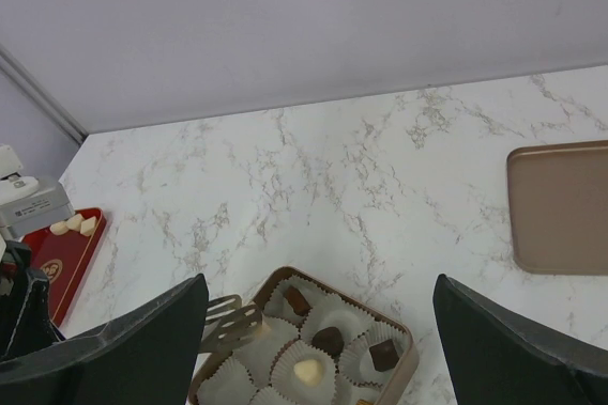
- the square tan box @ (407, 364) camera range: 40.6 cm
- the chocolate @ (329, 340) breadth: 3.3 cm
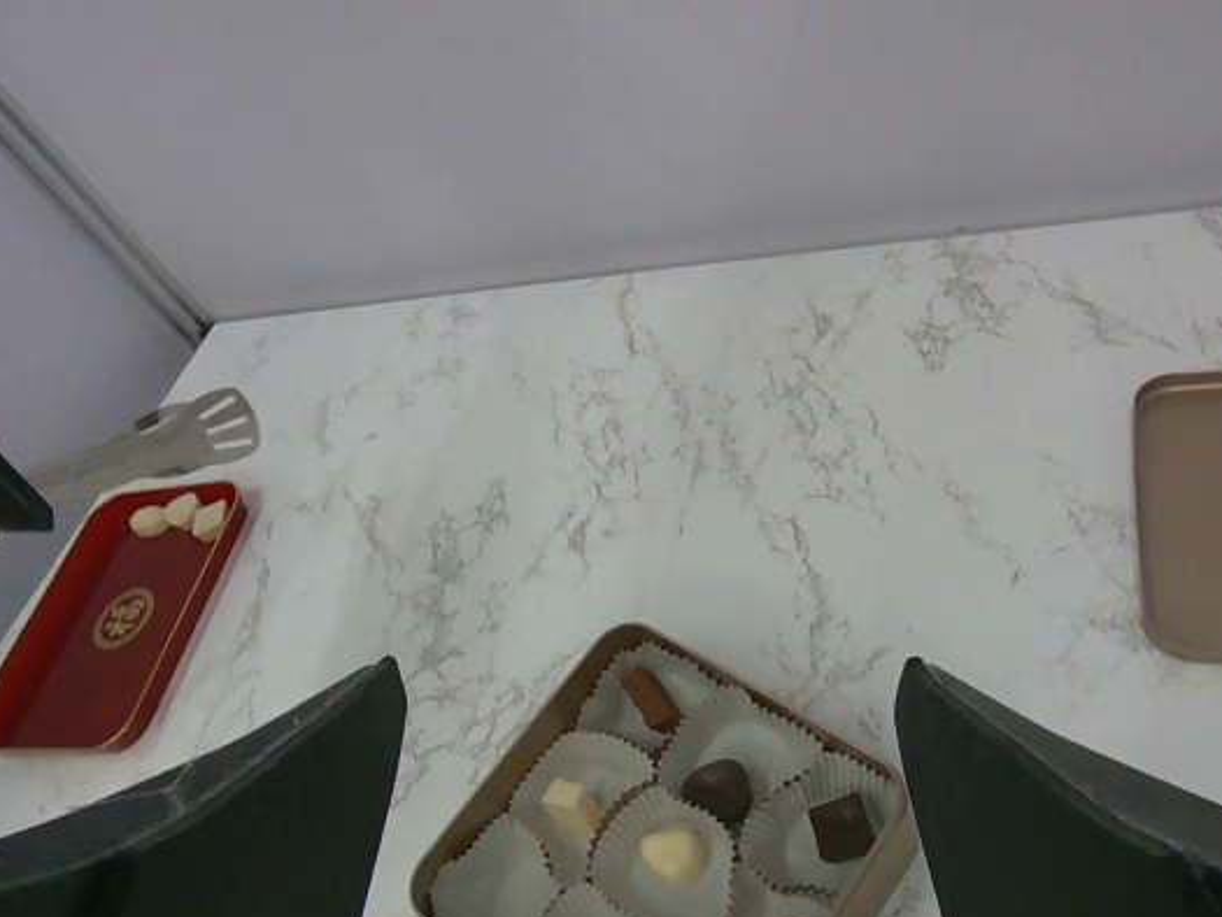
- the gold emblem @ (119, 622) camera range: 71.3 cm
